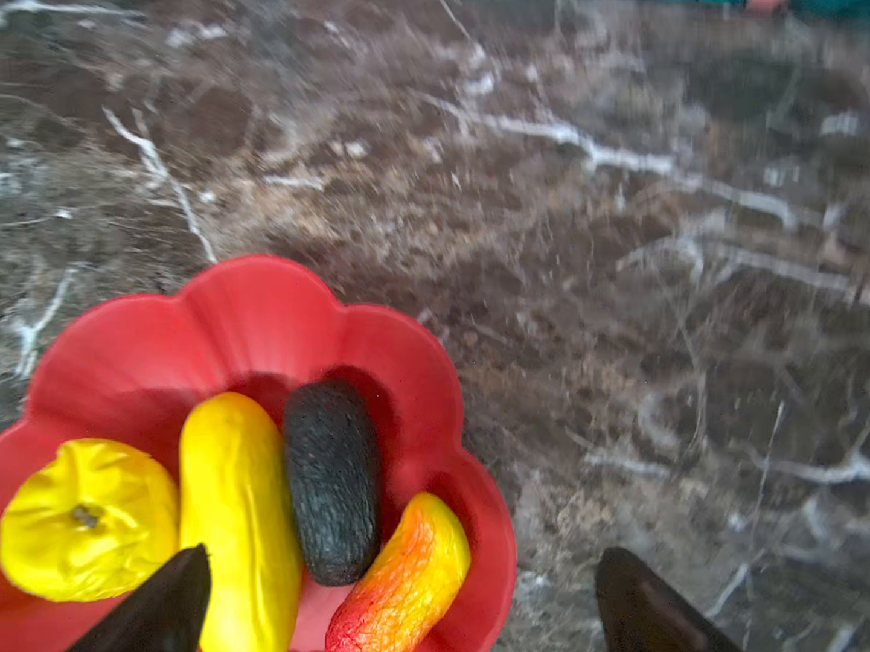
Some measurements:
<question>Suppose this picture is shown in a mirrored, selfie-style preview. Does the blackish oval fruit near 329,434 appear on the right or left side of the smooth yellow fruit near 88,527?</question>
<answer>Left.</answer>
<question>Does a push to the right in the image carry the smooth yellow fruit near 88,527 away from or toward the blackish oval fruit near 329,434?</question>
<answer>Toward.</answer>
<question>Suppose the image is mirrored so that its left and right trade places. Is the fruit bowl near 257,331 then on the right or left side?</question>
<answer>Right.</answer>
